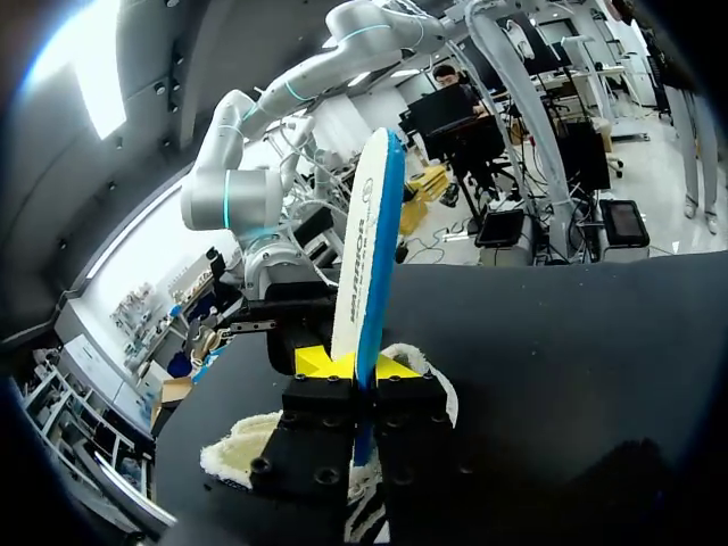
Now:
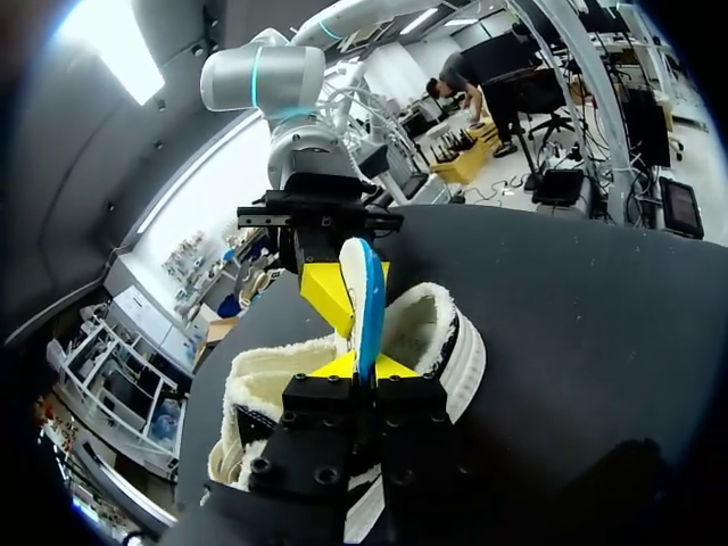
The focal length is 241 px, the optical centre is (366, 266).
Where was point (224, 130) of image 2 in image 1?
[175, 177]
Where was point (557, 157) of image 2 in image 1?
[498, 200]
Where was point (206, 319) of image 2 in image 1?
[157, 377]
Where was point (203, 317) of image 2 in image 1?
[153, 375]
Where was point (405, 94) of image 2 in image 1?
[348, 148]
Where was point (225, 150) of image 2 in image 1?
[174, 200]
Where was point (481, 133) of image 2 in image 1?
[422, 183]
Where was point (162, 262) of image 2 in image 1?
[110, 312]
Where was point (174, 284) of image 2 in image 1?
[123, 338]
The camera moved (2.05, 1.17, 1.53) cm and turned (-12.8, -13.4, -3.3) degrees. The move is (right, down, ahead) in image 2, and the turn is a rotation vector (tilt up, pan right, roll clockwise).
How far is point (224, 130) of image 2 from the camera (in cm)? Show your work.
Same point in image 1: (175, 177)
Lens distortion: too large to triangulate
Estimated depth ≈ 329.7 cm
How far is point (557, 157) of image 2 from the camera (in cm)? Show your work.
Same point in image 1: (498, 200)
Lens distortion: too large to triangulate
Estimated depth ≈ 80.3 cm
